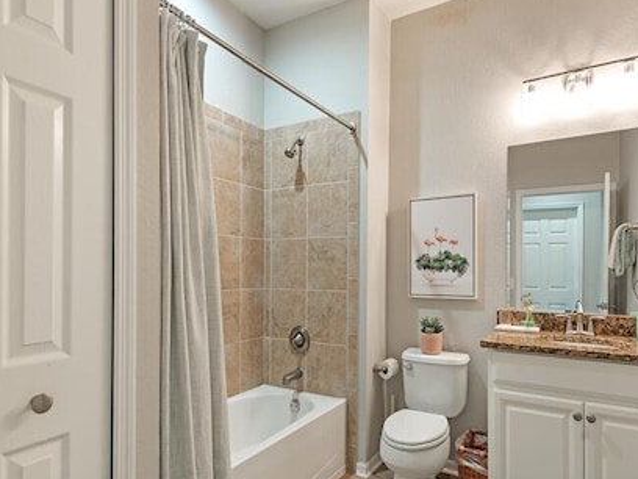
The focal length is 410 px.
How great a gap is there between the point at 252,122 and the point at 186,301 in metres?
1.69

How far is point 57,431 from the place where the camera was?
965mm

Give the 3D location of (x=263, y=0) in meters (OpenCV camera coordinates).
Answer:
(-0.32, -1.43, 2.63)

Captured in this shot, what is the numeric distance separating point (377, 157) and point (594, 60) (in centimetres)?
123

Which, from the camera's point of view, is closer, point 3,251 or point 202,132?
point 3,251

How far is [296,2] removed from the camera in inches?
104

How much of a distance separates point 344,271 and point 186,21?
1.49 metres

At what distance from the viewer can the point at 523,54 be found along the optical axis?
229cm

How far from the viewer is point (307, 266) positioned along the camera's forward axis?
2633 millimetres

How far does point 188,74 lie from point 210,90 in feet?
3.19

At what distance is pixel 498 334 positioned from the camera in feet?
6.53

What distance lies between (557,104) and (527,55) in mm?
328

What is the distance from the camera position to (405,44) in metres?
2.69

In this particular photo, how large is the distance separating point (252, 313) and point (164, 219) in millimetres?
1464

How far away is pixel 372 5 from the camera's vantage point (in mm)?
2540

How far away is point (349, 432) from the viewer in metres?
2.39

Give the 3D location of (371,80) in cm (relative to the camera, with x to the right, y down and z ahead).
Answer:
(33, -93, 251)

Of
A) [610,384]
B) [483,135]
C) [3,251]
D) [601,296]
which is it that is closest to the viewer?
[3,251]

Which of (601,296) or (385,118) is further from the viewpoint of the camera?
(385,118)

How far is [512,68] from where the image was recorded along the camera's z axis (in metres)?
2.32

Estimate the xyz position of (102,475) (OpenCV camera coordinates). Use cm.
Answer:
(-54, 60, 105)

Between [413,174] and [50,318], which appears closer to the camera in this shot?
[50,318]

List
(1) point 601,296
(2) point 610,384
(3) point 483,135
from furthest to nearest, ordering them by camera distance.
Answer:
1. (3) point 483,135
2. (1) point 601,296
3. (2) point 610,384
